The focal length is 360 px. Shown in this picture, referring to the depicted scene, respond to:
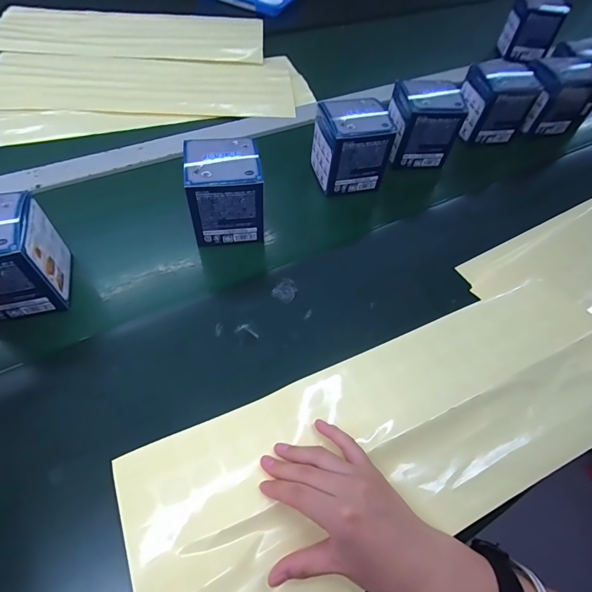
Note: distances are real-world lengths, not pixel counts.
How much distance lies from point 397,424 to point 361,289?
260 millimetres

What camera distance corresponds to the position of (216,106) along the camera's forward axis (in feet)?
1.893

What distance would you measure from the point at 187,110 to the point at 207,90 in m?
0.078

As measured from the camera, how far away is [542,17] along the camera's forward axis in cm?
75.1

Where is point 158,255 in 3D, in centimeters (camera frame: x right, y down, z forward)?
(-20.8, -6.2, 54.3)

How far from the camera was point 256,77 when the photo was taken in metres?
0.634

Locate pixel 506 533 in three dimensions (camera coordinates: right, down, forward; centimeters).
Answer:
(62.9, 71.2, 107.8)

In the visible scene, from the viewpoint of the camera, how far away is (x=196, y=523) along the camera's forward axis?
0.282 m

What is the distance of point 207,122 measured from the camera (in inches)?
22.58

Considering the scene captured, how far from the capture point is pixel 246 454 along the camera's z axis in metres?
0.311

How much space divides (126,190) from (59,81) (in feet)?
0.889

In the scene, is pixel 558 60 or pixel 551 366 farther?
pixel 558 60

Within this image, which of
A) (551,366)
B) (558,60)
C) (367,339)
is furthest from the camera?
(558,60)

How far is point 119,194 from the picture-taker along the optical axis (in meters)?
0.507

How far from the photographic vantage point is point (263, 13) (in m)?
0.785

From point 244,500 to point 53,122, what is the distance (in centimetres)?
58.9

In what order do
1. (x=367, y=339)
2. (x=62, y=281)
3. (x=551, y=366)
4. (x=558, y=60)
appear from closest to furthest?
(x=551, y=366), (x=62, y=281), (x=367, y=339), (x=558, y=60)

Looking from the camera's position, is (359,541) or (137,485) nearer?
(359,541)

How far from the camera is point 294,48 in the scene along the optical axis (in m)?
0.753

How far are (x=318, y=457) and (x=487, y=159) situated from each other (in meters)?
0.640

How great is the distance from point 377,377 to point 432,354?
2.45 inches

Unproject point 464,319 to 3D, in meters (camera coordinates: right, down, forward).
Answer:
(0.179, 0.025, 0.382)
